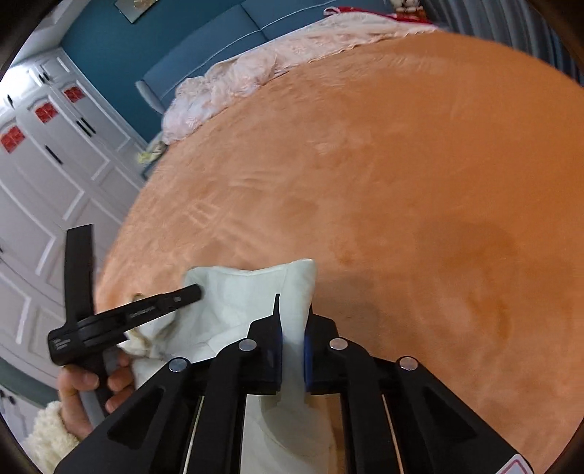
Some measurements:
Tell me the distance from the camera to the jacket near (241, 299). Use centimeters. -> Around 19.3 centimetres.
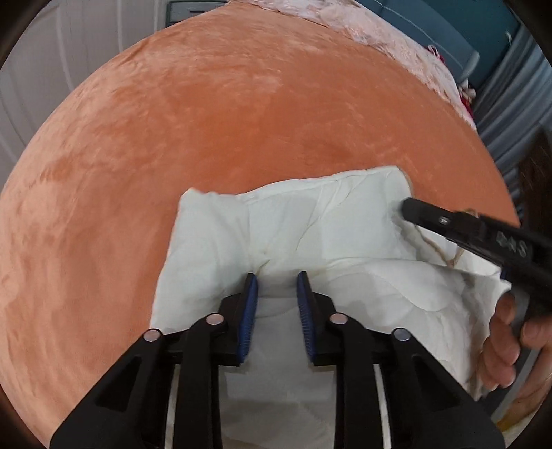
Tell me the distance from the camera to the cream garment near (310, 225). Use centimeters. -> Around 14.6 centimetres.
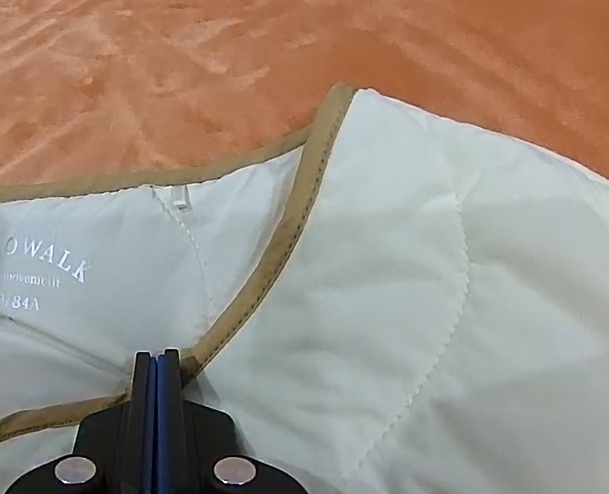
Tell me the distance from the camera to the printed label near (25, 270). Use centimeters. -> Around 11.4 centimetres.
